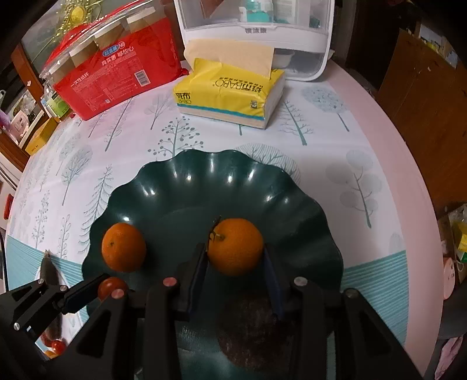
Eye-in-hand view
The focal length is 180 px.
Q: What's the camera's distance to the dark green wavy plate? Round it.
A: 0.17 m
Q: Give me the width of the yellow fruit at pixel <235, 245>, please. Round it.
A: 0.03 m
Q: How much distance lies between the dark green wavy plate at pixel <174, 198> and the yellow fruit at pixel <235, 245>, point to point? Round it.
A: 0.09 m
Q: What's the z-distance of the yellow fruit at pixel <235, 245> from the camera? Round it.
A: 0.10 m
